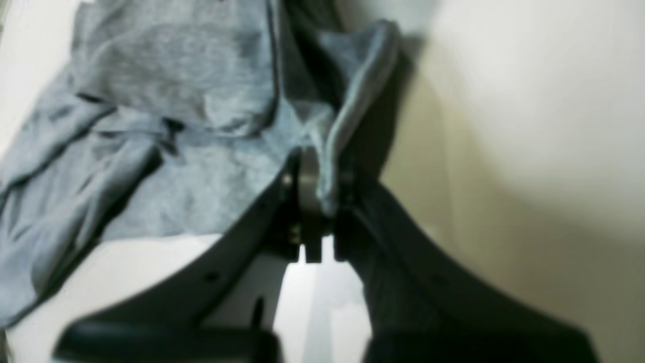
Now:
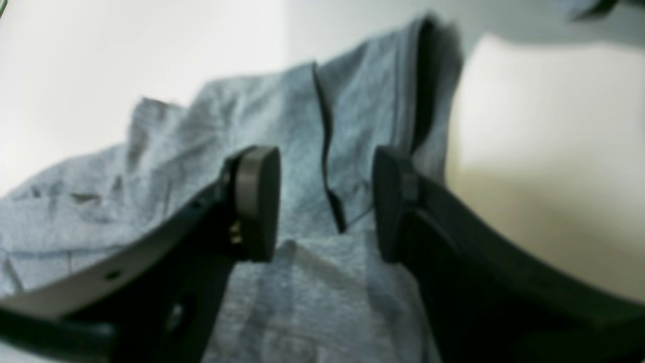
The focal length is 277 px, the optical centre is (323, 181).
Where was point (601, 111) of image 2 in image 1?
out of view
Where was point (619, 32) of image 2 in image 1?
out of view
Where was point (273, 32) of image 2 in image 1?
out of view
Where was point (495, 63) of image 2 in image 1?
out of view
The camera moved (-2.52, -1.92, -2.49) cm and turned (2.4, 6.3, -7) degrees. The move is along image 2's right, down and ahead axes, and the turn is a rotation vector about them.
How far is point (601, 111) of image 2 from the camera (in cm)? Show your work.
Match in image 1: out of view, so can't triangulate
Depth ≈ 14.2 cm
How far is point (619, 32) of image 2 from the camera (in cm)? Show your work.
Match in image 1: out of view, so can't triangulate
Depth ≈ 14.7 cm
